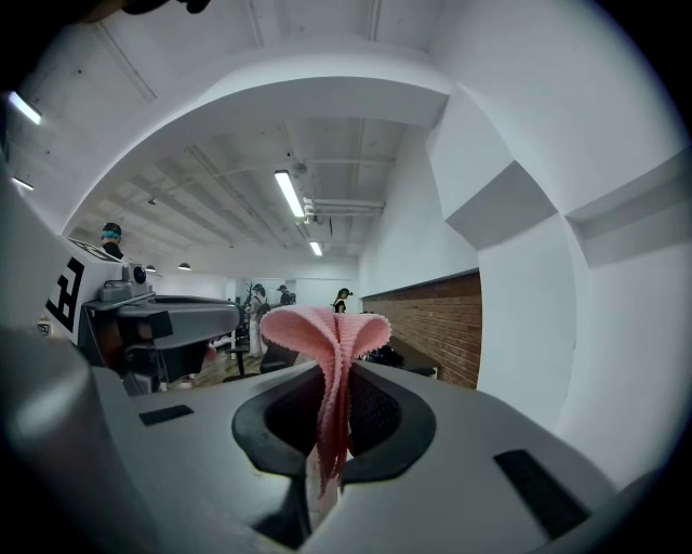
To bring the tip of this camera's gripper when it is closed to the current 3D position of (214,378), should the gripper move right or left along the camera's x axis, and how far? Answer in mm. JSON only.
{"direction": "left", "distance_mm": 1990}

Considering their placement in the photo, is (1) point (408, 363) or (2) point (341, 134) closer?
(1) point (408, 363)

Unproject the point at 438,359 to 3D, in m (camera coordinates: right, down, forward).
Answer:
(0.802, 0.682, 1.179)

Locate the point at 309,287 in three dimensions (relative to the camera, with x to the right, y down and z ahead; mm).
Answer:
(-1042, 278, 5092)

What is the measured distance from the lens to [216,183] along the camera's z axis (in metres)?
2.45

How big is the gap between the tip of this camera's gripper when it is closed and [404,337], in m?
2.11

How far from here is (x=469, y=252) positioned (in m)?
0.76

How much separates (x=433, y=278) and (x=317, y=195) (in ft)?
9.03

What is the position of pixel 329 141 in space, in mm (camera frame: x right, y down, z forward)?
(-183, -1853, 1829)

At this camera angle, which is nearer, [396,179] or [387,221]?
[396,179]

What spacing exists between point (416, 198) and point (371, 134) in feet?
3.41

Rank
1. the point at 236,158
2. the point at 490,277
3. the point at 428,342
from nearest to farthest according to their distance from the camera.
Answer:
the point at 490,277
the point at 428,342
the point at 236,158

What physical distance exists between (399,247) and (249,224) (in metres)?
4.26

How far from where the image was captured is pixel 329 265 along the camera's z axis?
528.5 cm

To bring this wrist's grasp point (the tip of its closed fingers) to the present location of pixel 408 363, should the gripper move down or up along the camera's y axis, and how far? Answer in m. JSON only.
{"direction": "down", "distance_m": 0.646}

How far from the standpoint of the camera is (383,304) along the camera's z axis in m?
3.04

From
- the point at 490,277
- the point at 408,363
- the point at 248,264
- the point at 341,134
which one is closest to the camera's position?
the point at 490,277

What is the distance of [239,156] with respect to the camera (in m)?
2.03

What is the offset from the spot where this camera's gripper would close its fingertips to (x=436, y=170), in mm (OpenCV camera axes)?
(486, -608, 579)

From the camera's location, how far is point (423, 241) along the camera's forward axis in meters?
1.29

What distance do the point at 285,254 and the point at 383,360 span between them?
15.540 ft

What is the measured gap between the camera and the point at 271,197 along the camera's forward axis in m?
3.15

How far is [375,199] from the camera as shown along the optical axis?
2829 mm

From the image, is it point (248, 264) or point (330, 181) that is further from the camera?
point (248, 264)

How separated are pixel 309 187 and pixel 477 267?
116.49 inches

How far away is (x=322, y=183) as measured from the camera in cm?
268.1

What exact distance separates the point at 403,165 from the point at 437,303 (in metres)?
1.57
